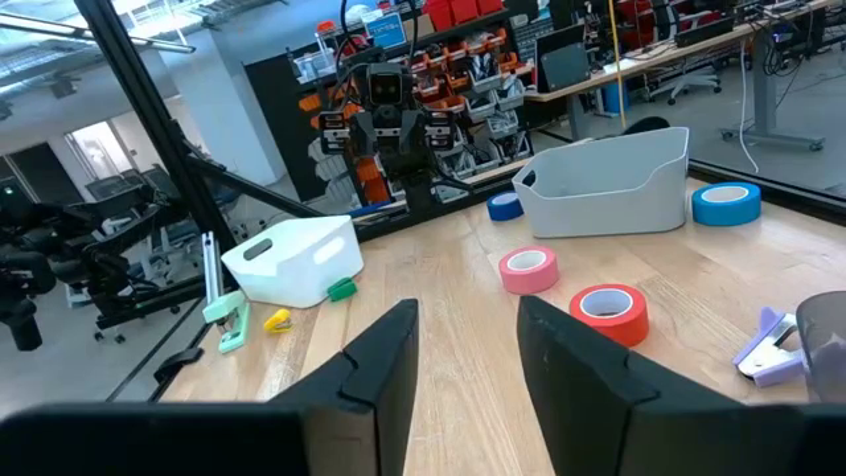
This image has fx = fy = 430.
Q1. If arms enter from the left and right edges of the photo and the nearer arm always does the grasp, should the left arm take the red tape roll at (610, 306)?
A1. no

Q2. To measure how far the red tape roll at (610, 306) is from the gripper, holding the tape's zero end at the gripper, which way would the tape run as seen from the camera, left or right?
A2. right

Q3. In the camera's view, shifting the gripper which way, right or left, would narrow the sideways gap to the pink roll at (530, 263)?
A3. right

